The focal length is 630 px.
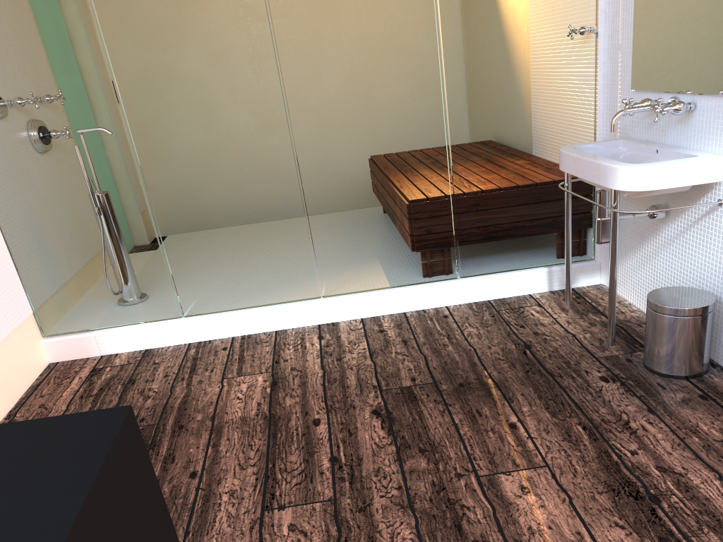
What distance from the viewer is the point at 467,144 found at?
2.84 metres

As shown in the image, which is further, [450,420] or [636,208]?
[636,208]

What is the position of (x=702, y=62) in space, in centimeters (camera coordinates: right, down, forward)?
(113, -77, 207)

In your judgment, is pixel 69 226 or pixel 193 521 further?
pixel 69 226

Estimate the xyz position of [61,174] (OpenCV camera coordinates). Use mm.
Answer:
(-1300, -527, 2714)

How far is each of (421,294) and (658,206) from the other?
113 centimetres

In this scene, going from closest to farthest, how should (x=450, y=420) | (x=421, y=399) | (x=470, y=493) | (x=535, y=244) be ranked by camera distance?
(x=470, y=493)
(x=450, y=420)
(x=421, y=399)
(x=535, y=244)

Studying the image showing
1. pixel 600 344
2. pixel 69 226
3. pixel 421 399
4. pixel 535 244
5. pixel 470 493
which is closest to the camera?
pixel 470 493

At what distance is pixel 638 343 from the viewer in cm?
251

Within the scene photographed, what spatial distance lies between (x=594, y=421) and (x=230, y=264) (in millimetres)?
1739

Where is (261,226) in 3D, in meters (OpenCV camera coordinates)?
(-0.46, -0.32, 2.89)

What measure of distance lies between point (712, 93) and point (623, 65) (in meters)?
0.64

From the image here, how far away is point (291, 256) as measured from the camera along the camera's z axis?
2.96m

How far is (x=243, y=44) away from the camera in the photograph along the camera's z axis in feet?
8.55

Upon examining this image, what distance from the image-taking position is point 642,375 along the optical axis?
7.48 ft

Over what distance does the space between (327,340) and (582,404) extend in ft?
3.91

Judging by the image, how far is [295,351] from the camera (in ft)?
9.26

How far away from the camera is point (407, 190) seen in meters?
2.89

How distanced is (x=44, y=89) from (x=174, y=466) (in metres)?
1.65

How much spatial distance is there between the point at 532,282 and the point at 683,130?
1.05m

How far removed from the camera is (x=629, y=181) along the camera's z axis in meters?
2.09

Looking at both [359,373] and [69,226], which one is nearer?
[359,373]

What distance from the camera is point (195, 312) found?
302 cm
